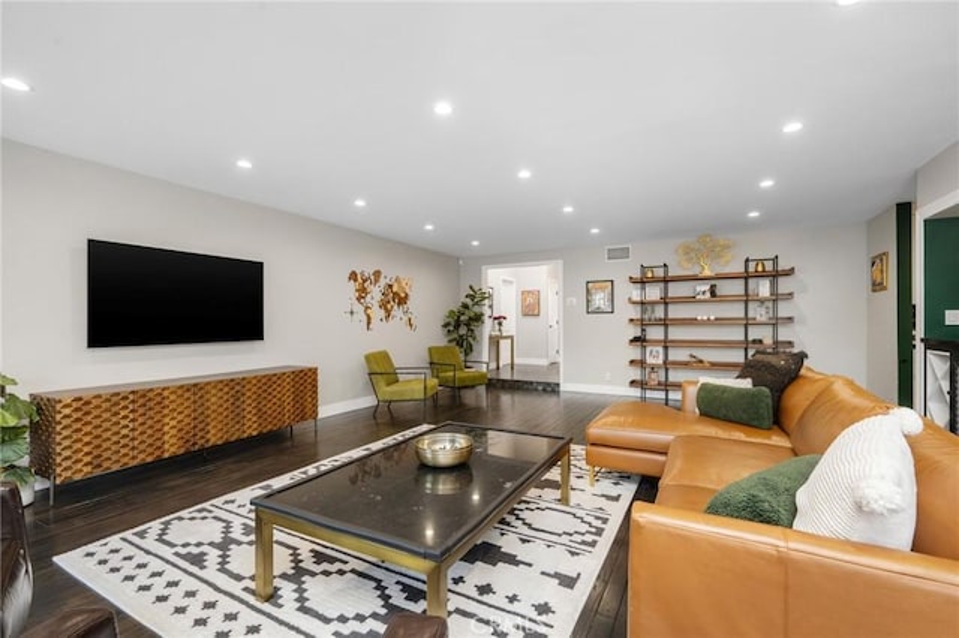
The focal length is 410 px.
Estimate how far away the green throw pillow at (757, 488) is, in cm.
125.6
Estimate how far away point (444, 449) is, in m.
2.234
